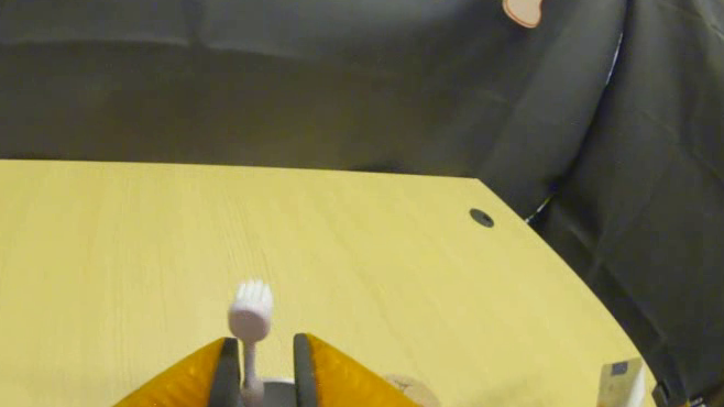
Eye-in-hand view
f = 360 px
In terms of distance to the camera, between the toothbrush at (251, 341) and the spot at pixel (472, 102) the larger belongs to the spot at pixel (472, 102).
Looking through the camera, the spot at pixel (352, 112) is about 0.542 metres away.
The estimated depth of the spot at pixel (366, 171) from the camera is 0.630 metres.
Comparing the spot at pixel (65, 403) and the spot at pixel (436, 96), the smaller distance from the camera belongs to the spot at pixel (65, 403).
The depth of the spot at pixel (172, 143) is 0.453 metres.
From the viewpoint of this photo, the spot at pixel (358, 66) is 0.493 metres away.
The real-world distance between the spot at pixel (352, 112) and the toothbrush at (251, 341) is approximately 0.481 metres.
